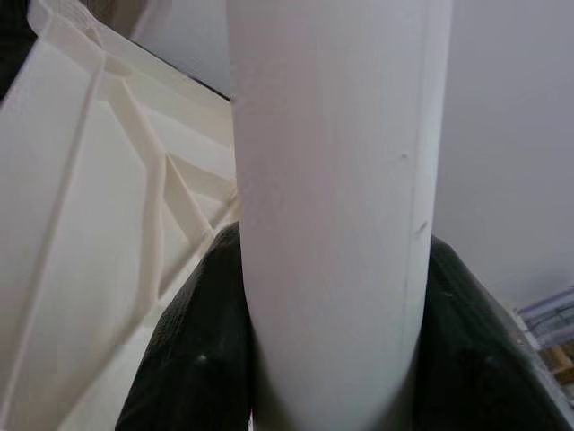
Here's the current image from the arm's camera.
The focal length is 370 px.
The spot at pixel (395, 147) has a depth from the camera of 5.5 cm.
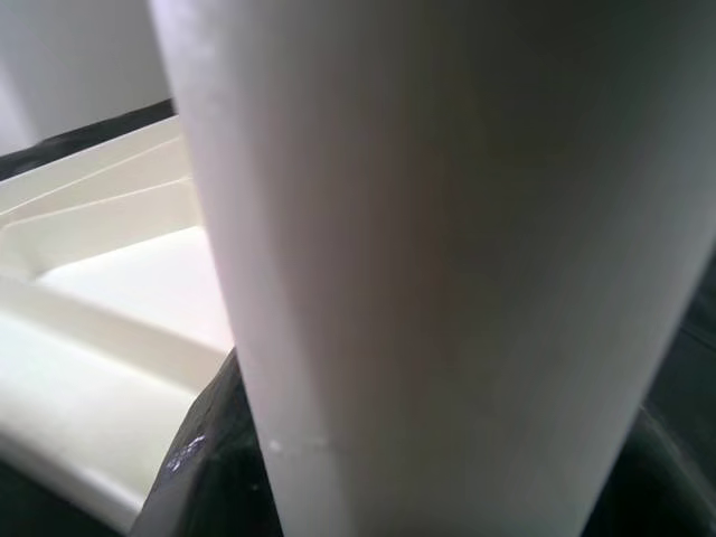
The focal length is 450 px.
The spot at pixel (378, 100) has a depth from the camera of 4.3 cm.
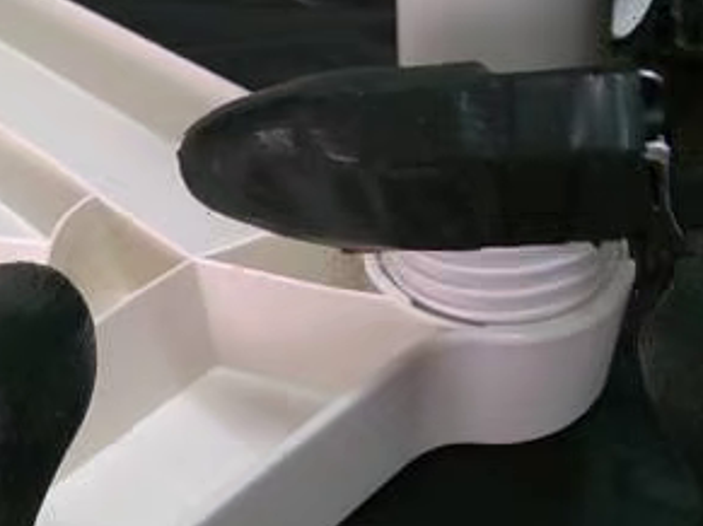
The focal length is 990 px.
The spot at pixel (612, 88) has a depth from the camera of 13.4 cm.
